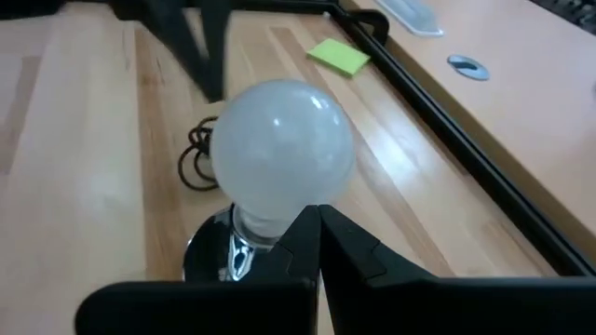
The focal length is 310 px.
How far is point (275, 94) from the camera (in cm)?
13.5
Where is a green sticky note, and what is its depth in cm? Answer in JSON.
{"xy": [331, 52], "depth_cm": 45.3}
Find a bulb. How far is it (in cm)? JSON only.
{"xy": [282, 147], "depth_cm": 12.6}
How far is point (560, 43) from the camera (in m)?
0.721
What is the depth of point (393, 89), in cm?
42.8
